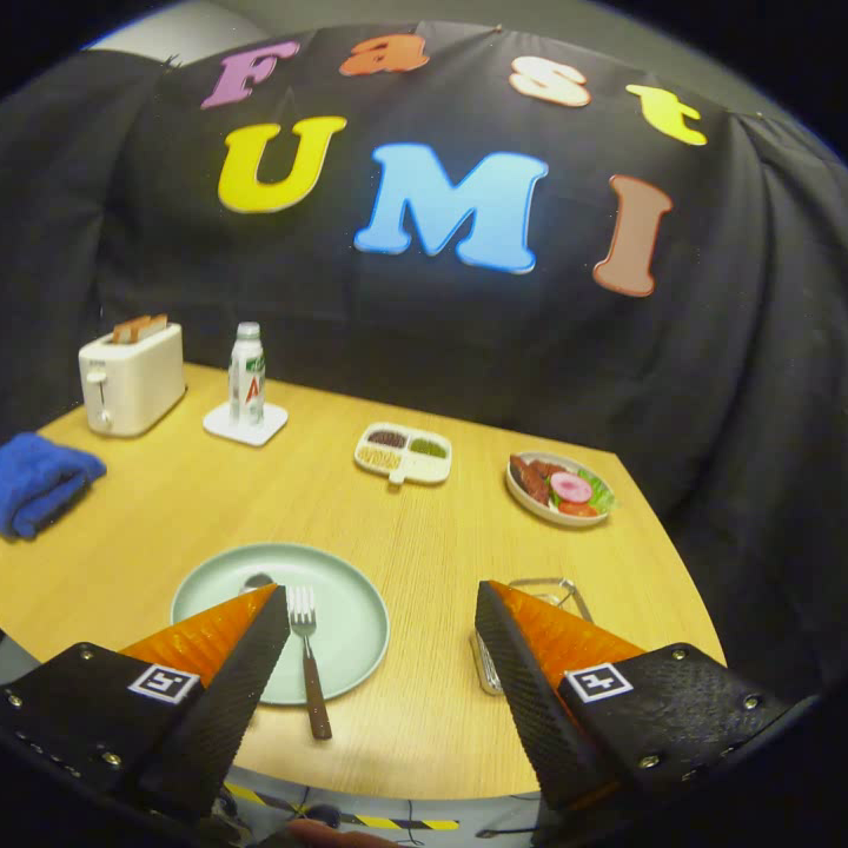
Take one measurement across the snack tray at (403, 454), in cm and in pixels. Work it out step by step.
Physical size ≈ 16.3 cm
Opposite edges: (356, 445), (450, 467)
Size in the image = √((450 - 356)² + (467 - 445)²) = 97 px
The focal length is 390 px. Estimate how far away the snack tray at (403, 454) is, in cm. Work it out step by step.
Depth = focal length × physical size / size in the image = 390 × 16.3 / 97 = 65.5 cm
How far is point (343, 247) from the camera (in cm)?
71.7
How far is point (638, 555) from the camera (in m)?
0.469
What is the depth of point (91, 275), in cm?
86.2
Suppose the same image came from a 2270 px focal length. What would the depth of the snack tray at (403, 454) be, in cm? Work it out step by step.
Depth = focal length × physical size / size in the image = 2270 × 16.3 / 97 = 381.5 cm
